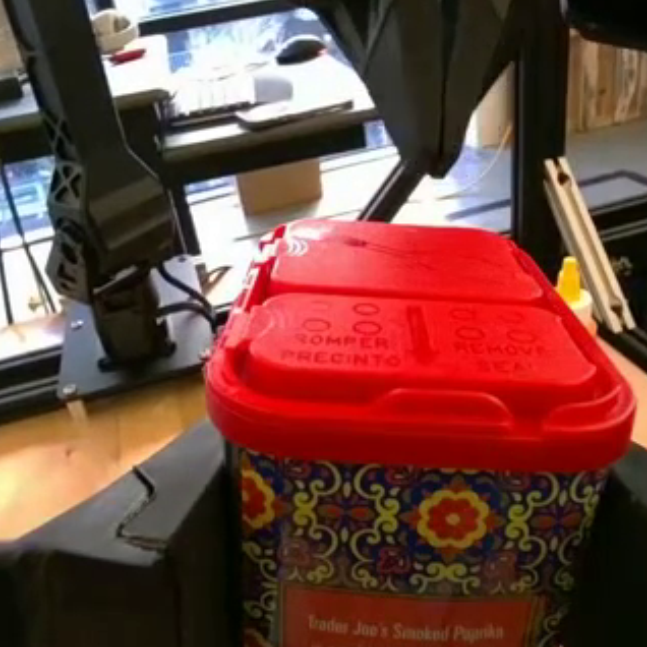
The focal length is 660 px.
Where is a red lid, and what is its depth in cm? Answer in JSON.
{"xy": [407, 355], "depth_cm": 7.2}
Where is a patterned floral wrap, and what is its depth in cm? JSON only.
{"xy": [375, 530], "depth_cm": 7.1}
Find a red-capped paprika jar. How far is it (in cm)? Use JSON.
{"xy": [422, 399], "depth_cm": 6.7}
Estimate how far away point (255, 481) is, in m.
0.071
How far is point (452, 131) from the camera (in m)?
0.143
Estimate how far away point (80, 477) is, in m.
0.456
